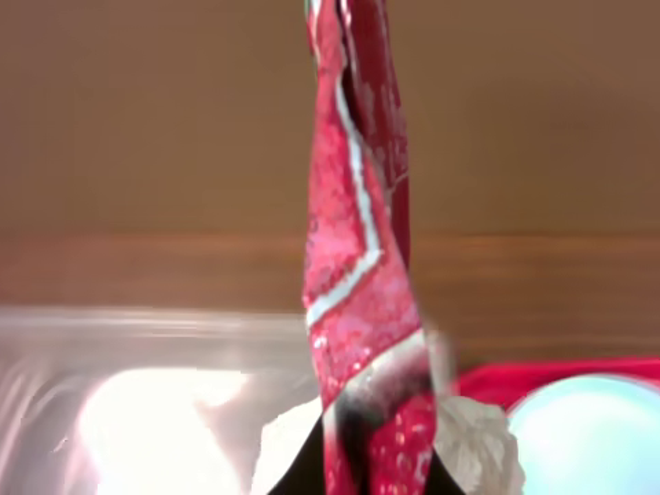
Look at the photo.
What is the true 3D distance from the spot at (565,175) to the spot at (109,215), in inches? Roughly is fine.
About 14 in apart.
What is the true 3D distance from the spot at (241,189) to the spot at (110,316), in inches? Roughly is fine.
About 7 in apart.
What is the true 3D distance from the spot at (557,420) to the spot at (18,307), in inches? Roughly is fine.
About 18 in apart.
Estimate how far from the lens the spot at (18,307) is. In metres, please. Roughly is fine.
The depth is 0.41 m.
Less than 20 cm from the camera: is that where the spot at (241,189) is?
no
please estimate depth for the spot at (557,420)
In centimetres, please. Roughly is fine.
Depth: 31 cm.
